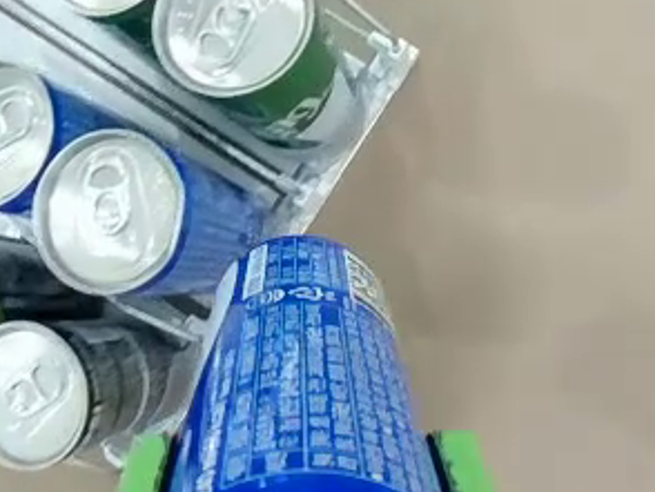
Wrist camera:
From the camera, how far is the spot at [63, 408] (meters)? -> 0.264 m.
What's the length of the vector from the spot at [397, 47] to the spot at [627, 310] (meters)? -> 0.162 m.
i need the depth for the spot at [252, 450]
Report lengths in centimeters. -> 11.4 cm.
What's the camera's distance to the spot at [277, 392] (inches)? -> 5.1 in.
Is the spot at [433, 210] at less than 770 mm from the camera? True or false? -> True.
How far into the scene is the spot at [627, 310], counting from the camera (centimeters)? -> 35.7 cm.
